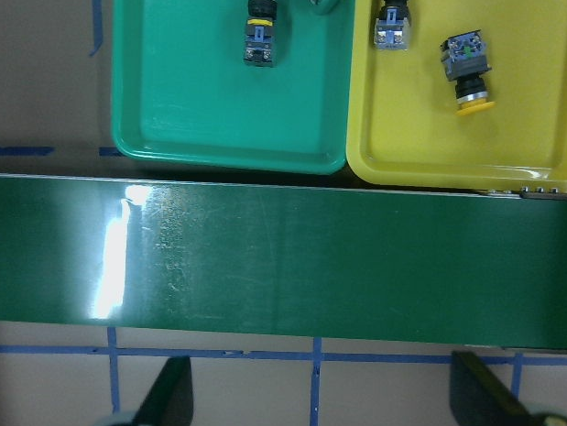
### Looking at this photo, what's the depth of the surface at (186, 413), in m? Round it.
0.14 metres

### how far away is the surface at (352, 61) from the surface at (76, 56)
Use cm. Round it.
30 centimetres

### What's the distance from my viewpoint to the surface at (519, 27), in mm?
441 millimetres

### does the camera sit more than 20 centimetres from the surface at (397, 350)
yep

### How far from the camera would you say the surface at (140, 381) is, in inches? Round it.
20 inches

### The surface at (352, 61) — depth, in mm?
427 millimetres

